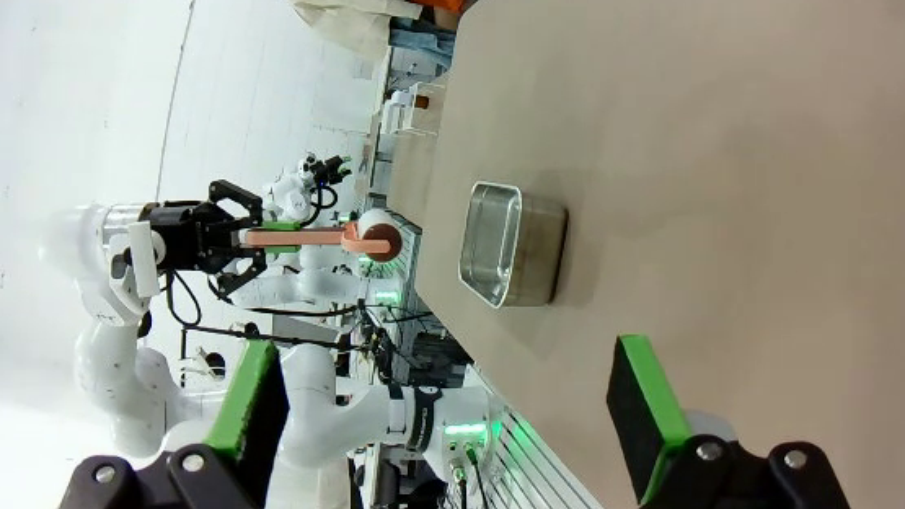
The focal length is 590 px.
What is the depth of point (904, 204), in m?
0.228
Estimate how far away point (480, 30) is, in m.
1.060
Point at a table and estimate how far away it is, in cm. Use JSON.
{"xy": [718, 38], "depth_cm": 39.2}
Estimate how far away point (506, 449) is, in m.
0.975
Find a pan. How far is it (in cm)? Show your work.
Location: (516, 245)
Opposite edges: (501, 307), (521, 191)
Apparent span = sqrt((521 - 501)^2 + (307 - 191)^2) = 118 px
True span: about 11.6 cm
Distance from the camera = focal length * true span / apparent span = 590 * 11.6 / 118 = 58.0 cm
